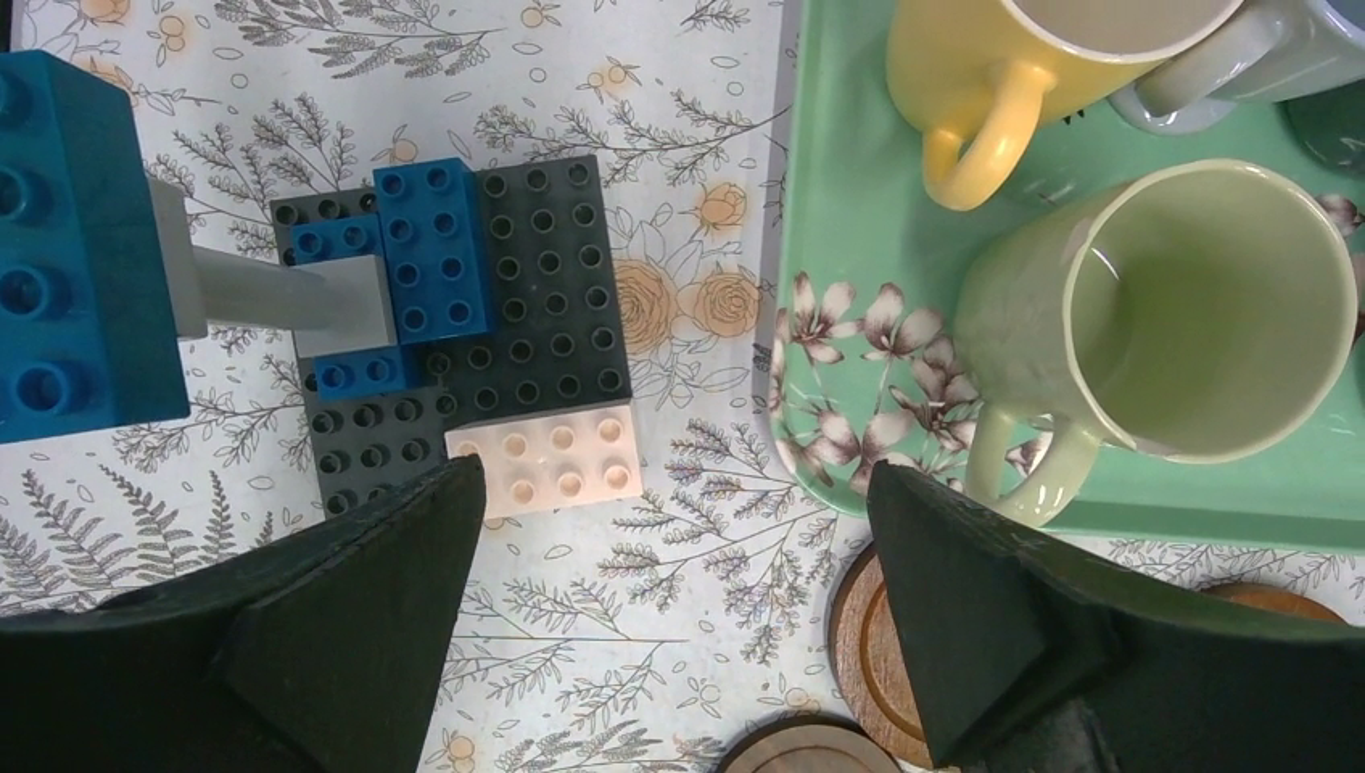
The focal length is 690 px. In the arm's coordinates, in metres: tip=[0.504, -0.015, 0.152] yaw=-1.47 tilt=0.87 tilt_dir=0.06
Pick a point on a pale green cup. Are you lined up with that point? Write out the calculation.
Pale green cup: at (1153, 322)
Spot straight below the gripper: (661, 438)
Error right in the picture ≈ 0.193 m
Error up in the picture ≈ 0.048 m
Picture right, in the arm's axes = (cos(yaw), sin(yaw)) = (cos(-1.47), sin(-1.47)) = (0.101, -0.995)
Picture up, in the arm's axes = (-sin(yaw), cos(yaw)) = (0.995, 0.101)
Move = error right · picture right + error up · picture up = 0.193 · (0.101, -0.995) + 0.048 · (0.995, 0.101) = (0.067, -0.187) m
New position = tip + move = (0.504, -0.015) + (0.067, -0.187) = (0.571, -0.202) m
Length of the move = √(0.067² + (-0.187)²) = 0.199 m
Lined up (within 0.02 m)? 0.199 ≥ 0.02, so no
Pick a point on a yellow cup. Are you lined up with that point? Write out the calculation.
Yellow cup: at (997, 63)
Spot straight below the gripper: (661, 438)
Error right in the picture ≈ 0.092 m
Error up in the picture ≈ 0.112 m
Picture right, in the arm's axes = (cos(yaw), sin(yaw)) = (cos(-1.47), sin(-1.47)) = (0.101, -0.995)
Picture up, in the arm's axes = (-sin(yaw), cos(yaw)) = (0.995, 0.101)
Move = error right · picture right + error up · picture up = 0.092 · (0.101, -0.995) + 0.112 · (0.995, 0.101) = (0.121, -0.080) m
New position = tip + move = (0.504, -0.015) + (0.121, -0.080) = (0.625, -0.095) m
Length of the move = √(0.121² + (-0.080)²) = 0.145 m
Lined up (within 0.02 m)? 0.145 ≥ 0.02, so no
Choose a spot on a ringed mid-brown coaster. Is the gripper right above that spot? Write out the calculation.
Ringed mid-brown coaster: at (865, 644)
Spot straight below the gripper: (661, 438)
Error right in the picture ≈ 0.085 m
Error up in the picture ≈ -0.085 m
Picture right, in the arm's axes = (cos(yaw), sin(yaw)) = (cos(-1.47), sin(-1.47)) = (0.101, -0.995)
Picture up, in the arm's axes = (-sin(yaw), cos(yaw)) = (0.995, 0.101)
Move = error right · picture right + error up · picture up = 0.085 · (0.101, -0.995) + (-0.085) · (0.995, 0.101) = (-0.076, -0.093) m
New position = tip + move = (0.504, -0.015) + (-0.076, -0.093) = (0.428, -0.108) m
Length of the move = √((-0.076)² + (-0.093)²) = 0.120 m
Lined up (within 0.02 m)? 0.120 ≥ 0.02, so no
